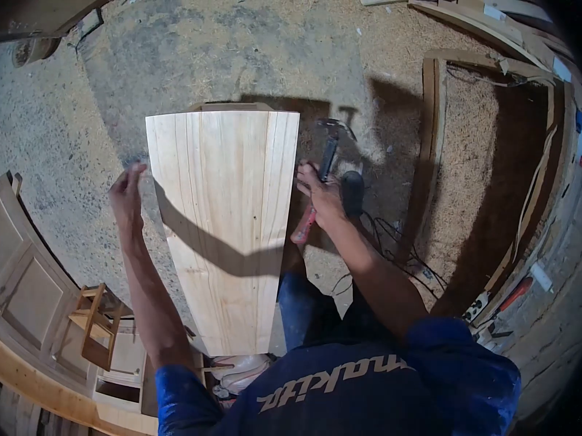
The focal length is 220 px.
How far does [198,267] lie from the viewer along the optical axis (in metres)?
0.562

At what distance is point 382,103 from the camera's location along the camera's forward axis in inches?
33.60

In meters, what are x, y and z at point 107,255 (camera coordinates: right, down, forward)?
(-1.071, 0.229, 0.975)

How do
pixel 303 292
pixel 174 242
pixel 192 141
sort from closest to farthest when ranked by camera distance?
pixel 192 141 < pixel 174 242 < pixel 303 292

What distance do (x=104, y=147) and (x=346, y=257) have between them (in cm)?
102.8

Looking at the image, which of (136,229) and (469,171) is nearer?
(136,229)

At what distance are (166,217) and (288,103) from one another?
2.029 feet

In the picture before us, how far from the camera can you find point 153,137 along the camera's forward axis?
0.353 m

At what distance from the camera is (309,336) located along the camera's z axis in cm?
56.3

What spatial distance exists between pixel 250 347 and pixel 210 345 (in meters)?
0.194

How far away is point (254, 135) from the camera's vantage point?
15.78 inches

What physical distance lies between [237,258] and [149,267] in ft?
0.849

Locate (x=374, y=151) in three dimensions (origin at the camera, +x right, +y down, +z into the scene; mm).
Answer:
(405, -313, 976)

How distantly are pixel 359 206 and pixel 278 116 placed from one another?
2.448 ft

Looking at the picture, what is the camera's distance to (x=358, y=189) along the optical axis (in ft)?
3.263

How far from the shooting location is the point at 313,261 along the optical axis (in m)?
1.323

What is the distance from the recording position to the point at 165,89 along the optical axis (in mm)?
635

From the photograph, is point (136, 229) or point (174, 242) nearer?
point (136, 229)

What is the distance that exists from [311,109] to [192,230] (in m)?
0.637

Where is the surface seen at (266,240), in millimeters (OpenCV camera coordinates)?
(-61, 56, 557)

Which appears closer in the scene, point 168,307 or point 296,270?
point 168,307

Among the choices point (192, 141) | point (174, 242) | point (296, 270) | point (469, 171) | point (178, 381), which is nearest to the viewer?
point (178, 381)

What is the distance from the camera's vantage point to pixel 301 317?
1.988 ft
